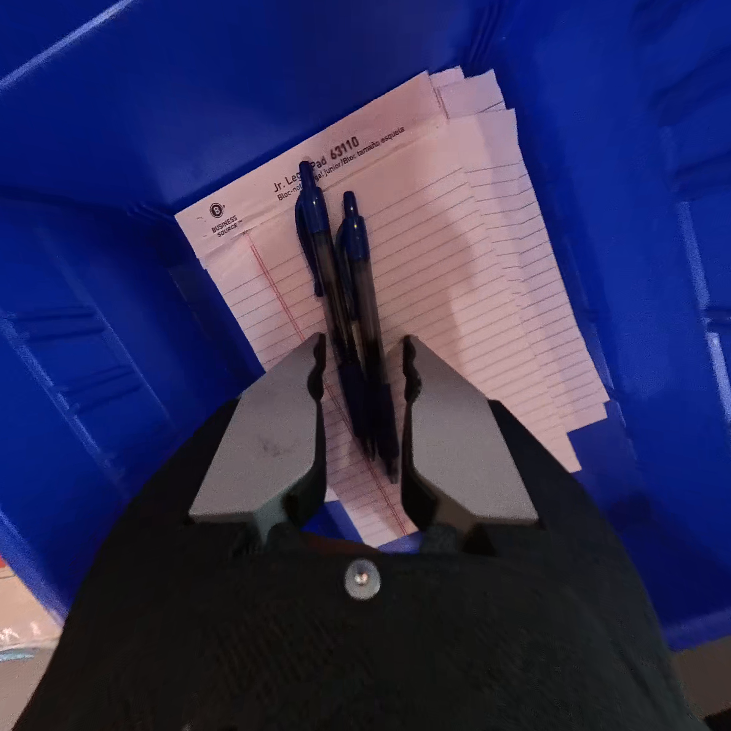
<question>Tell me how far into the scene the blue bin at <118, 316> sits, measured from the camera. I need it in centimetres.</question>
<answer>about 12 centimetres</answer>
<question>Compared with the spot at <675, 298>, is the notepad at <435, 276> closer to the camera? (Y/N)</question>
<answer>N</answer>
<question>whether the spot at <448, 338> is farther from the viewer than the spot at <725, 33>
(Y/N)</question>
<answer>Y</answer>
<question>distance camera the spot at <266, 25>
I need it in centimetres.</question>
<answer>about 8 centimetres</answer>
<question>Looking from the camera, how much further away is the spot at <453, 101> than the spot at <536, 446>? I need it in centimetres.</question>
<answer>about 6 centimetres</answer>
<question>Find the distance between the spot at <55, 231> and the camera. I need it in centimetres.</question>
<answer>about 11 centimetres</answer>
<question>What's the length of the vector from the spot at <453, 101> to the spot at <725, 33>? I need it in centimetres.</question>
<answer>about 9 centimetres</answer>
